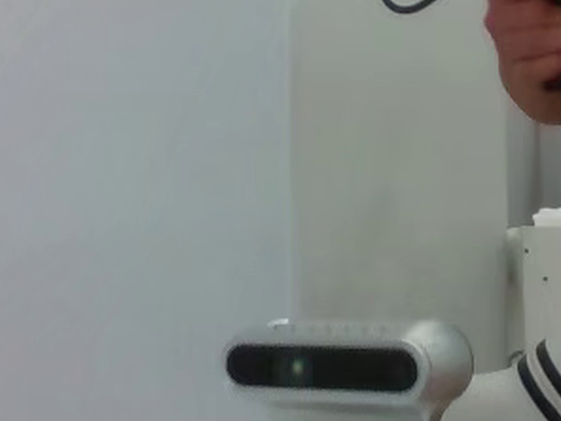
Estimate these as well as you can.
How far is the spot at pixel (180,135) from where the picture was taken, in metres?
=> 0.811 metres.
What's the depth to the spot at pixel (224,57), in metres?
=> 0.817 metres.
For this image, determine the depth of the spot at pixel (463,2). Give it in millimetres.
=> 1945 millimetres.
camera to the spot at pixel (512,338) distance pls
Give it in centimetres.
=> 189.2 centimetres.
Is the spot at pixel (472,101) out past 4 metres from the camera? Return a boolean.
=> False
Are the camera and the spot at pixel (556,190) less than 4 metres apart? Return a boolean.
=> True
